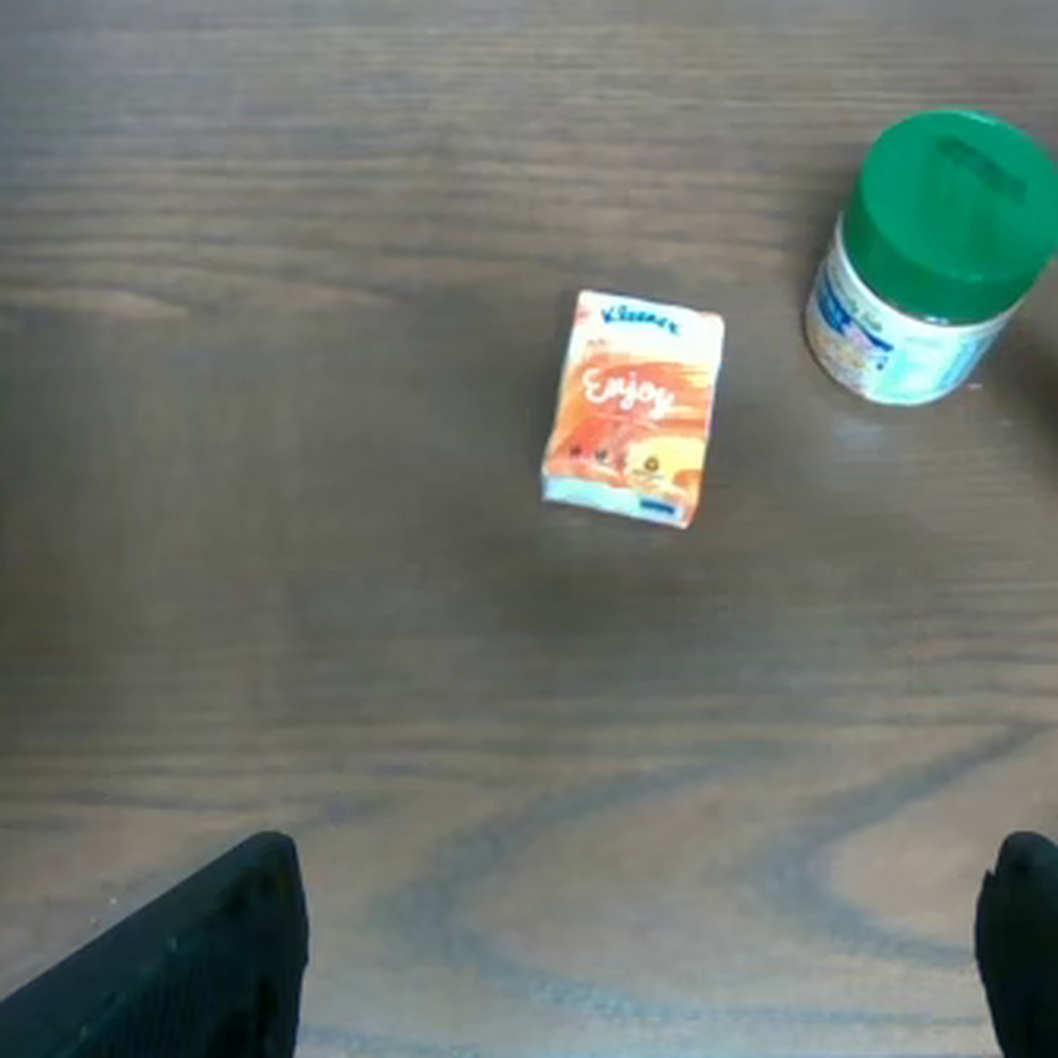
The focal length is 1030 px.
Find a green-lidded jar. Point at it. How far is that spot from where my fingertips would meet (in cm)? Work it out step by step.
Where the fingertips would meet: at (627, 890), depth: about 9.5 cm
Green-lidded jar: at (949, 237), depth: about 30.9 cm
Ahead = object depth - fingertip depth = 30.9 - 9.5 = 21.4 cm
Right of the fingertips: about 9.5 cm
Down from the fingertips: about -12.2 cm
Straight-line distance = sqrt(ahead^2 + right^2 + down^2) = sqrt(21.4^2 + 9.5^2 + (-12.2)^2) = 26.4 cm
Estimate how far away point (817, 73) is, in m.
0.44
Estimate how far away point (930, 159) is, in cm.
31.8
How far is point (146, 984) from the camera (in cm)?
6.7
